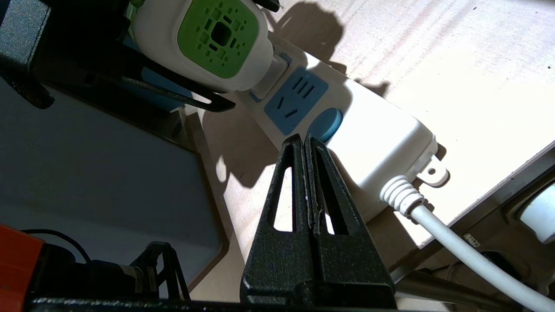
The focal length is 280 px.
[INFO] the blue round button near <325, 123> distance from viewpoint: 0.136 meters
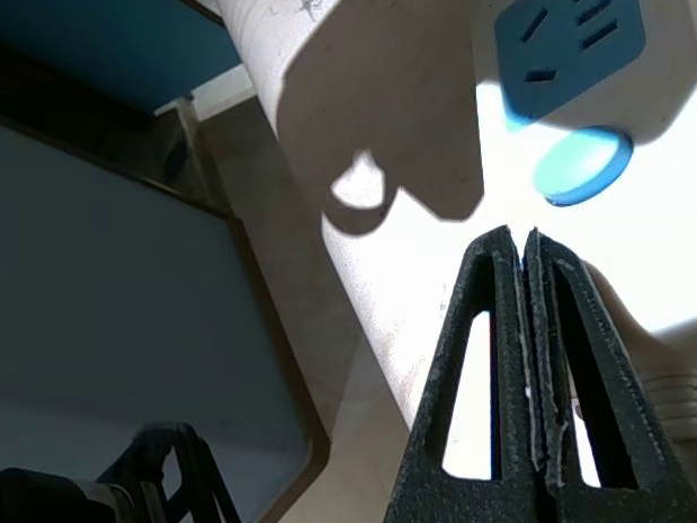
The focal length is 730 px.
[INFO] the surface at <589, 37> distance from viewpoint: 0.141 meters
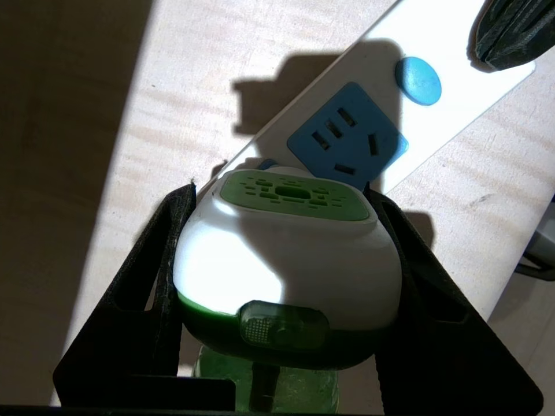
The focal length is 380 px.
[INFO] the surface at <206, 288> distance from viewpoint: 0.079 meters
